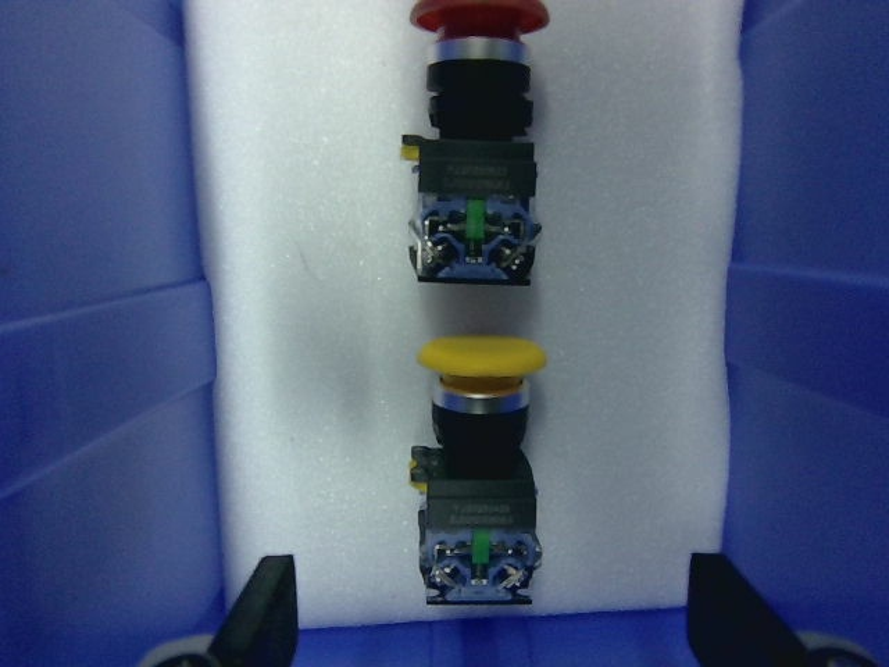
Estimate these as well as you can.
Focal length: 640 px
How far are the gripper fingertips from the yellow-capped button at (454, 355)? (Unit: millimetres) 61 millimeters
